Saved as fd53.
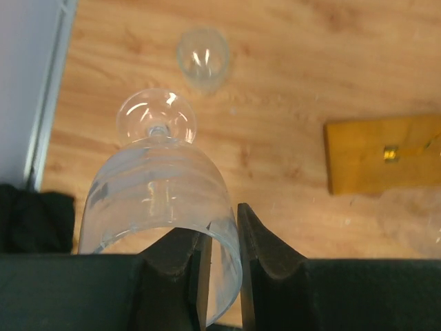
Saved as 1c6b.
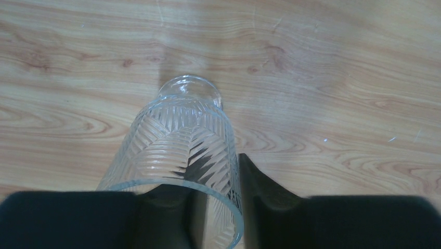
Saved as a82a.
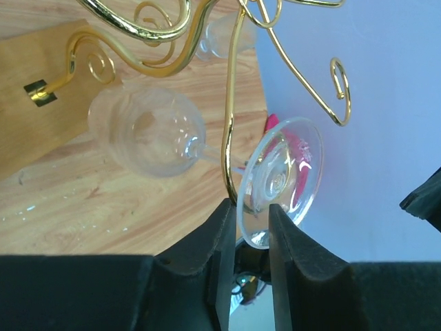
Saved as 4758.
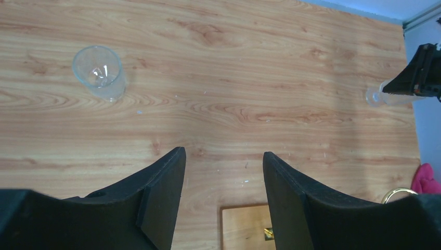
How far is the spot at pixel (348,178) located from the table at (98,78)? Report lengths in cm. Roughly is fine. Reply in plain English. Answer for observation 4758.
It comes to 63 centimeters.

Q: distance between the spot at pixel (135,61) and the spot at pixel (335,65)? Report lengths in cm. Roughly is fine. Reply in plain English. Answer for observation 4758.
Best guess: 53 centimeters.

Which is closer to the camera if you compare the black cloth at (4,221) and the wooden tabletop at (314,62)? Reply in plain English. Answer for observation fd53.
The black cloth is nearer.

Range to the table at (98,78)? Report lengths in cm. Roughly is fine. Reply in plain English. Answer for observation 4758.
41 centimeters.

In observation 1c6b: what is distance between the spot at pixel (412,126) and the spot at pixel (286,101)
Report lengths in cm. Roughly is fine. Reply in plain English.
It's about 12 centimeters.

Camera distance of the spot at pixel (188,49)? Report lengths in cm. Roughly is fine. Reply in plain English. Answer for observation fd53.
It's roughly 50 centimeters from the lens.

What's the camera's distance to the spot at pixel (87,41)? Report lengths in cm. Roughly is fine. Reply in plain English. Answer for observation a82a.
The camera is 40 centimeters from the spot at pixel (87,41).

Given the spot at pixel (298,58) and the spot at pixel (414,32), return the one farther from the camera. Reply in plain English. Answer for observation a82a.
That's the spot at pixel (298,58).

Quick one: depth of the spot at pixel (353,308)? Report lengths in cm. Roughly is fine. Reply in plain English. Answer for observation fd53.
Estimated at 3 centimeters.

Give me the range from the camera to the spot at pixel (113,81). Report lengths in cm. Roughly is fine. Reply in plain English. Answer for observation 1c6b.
The depth is 18 centimeters.

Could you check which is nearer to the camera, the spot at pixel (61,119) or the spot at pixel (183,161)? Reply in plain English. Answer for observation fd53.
the spot at pixel (183,161)

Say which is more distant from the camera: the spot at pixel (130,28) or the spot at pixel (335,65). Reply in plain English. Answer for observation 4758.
Looks like the spot at pixel (335,65).

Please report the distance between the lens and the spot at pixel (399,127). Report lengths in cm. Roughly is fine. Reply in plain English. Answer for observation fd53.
Maybe 49 centimeters.

